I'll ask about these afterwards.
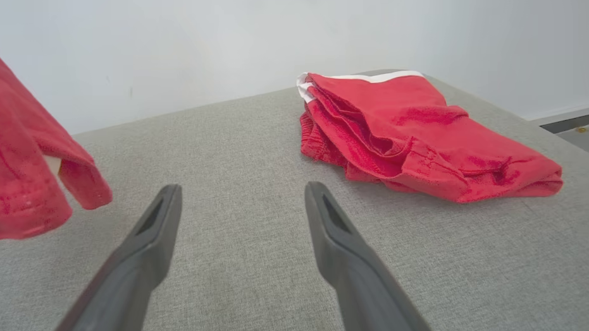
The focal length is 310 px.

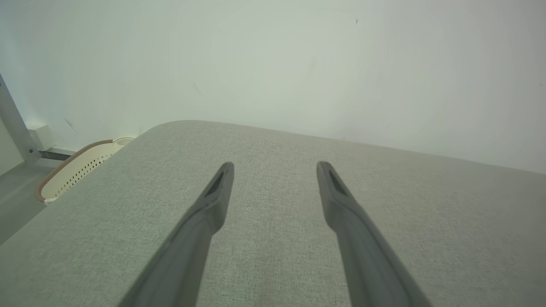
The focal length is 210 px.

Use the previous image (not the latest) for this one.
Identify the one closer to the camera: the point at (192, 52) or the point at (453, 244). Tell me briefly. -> The point at (453, 244), it seems.
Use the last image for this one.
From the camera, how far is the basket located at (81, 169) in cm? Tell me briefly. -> Somewhere near 64.3 centimeters.
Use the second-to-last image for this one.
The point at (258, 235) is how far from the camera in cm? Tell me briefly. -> I'd estimate 21.5 centimeters.
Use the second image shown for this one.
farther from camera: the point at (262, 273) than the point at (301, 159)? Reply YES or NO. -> NO
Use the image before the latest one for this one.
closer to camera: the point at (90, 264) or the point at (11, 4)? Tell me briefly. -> The point at (90, 264) is nearer.
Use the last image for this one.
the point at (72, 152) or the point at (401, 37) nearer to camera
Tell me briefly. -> The nearer one is the point at (401, 37).
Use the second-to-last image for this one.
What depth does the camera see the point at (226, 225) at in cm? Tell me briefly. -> 22.3 centimeters, roughly.
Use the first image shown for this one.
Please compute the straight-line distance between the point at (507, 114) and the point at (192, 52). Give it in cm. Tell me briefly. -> Looks like 49.8 centimeters.
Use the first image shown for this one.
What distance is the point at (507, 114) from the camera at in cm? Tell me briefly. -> Maybe 36.8 centimeters.
